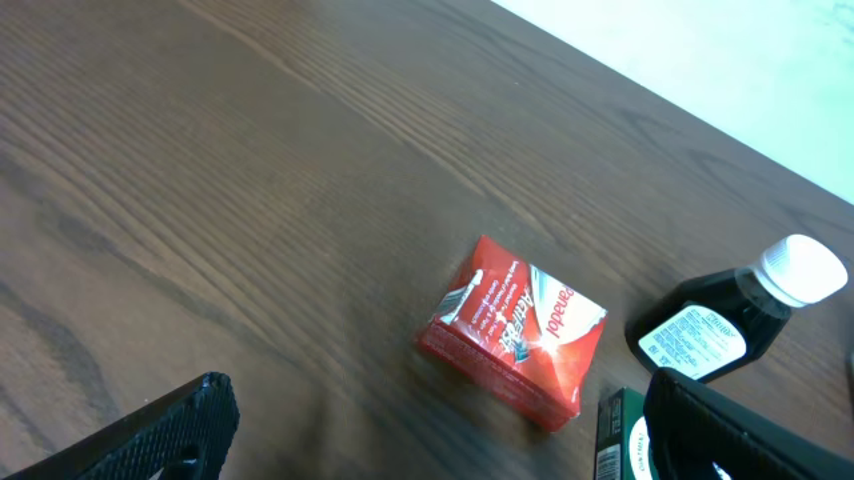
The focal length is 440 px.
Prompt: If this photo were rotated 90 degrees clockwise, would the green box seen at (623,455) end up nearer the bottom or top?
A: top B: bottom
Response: B

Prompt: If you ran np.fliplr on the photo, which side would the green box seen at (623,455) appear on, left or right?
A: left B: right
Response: A

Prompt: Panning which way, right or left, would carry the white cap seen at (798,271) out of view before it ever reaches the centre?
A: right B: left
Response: B

